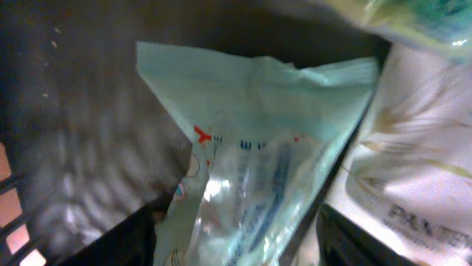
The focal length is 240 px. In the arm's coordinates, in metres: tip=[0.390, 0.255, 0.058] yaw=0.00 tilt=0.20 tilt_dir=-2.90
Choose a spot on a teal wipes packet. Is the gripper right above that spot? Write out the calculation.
Teal wipes packet: pixel (266, 114)
Spot straight below the gripper: (249, 163)
Error right in the picture ≈ 0.009 m
Error up in the picture ≈ 0.037 m
Picture right, in the arm's axes = (cos(yaw), sin(yaw)) = (cos(0.00), sin(0.00)) = (1.000, 0.000)
Picture up, in the arm's axes = (-sin(yaw), cos(yaw)) = (0.000, 1.000)
Move = error right * picture right + error up * picture up = 0.009 * (1.000, 0.000) + 0.037 * (0.000, 1.000) = (0.009, 0.037) m
Target = tip + move = (0.390, 0.255) + (0.009, 0.037) = (0.399, 0.292) m
Length of the move = sqrt(0.009^2 + 0.037^2) = 0.038 m
Lined up (within 0.02 m)? 0.038 >= 0.02, so no
